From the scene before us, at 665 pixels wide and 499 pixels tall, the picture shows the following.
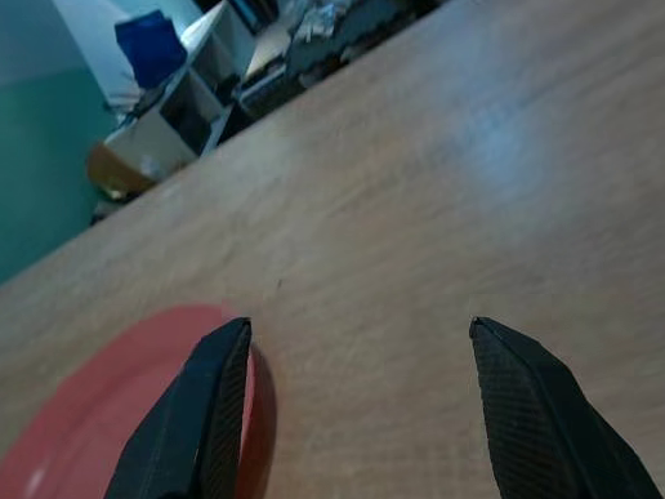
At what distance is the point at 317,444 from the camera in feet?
0.696

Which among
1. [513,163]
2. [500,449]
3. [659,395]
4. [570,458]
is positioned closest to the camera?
[570,458]

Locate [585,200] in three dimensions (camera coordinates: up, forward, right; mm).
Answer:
(20, 226, 105)

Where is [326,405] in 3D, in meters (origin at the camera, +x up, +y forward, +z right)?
(-0.067, 0.225, -0.003)

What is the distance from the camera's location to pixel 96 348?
40.1cm

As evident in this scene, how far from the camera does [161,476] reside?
6.5 centimetres

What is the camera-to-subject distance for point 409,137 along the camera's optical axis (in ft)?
1.161

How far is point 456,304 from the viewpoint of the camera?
0.739ft

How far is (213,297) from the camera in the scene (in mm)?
353

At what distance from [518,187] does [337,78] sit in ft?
1.005

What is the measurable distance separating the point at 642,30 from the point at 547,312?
186 millimetres

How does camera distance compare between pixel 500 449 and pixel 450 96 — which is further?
pixel 450 96

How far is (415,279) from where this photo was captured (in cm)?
25.1

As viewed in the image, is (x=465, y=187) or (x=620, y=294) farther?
(x=465, y=187)

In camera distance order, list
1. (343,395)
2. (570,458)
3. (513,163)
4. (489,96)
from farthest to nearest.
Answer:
1. (489,96)
2. (513,163)
3. (343,395)
4. (570,458)

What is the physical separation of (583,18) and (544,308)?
0.731ft

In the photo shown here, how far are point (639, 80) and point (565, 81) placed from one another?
0.041 m

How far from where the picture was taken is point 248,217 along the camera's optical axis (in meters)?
0.412

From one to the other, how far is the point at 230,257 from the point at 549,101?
22.8 cm

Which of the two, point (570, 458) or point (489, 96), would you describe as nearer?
point (570, 458)

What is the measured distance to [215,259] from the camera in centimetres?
39.0

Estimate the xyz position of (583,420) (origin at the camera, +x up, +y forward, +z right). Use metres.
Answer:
(-0.024, 0.076, 0.035)

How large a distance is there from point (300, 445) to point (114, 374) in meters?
0.172
